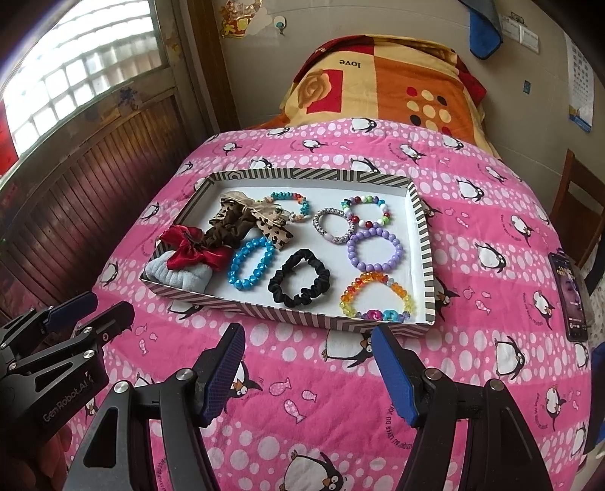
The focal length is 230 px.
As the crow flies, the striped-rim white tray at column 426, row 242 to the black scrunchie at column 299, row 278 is 6 inches.
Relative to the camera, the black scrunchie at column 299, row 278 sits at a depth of 10 inches.
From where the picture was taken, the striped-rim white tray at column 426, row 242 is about 9 inches away.
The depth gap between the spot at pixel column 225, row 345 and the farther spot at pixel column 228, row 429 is 3 inches.
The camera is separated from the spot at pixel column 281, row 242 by 11 inches.
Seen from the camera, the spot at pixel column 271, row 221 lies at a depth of 10 inches.
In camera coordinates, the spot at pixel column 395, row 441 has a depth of 6 inches.
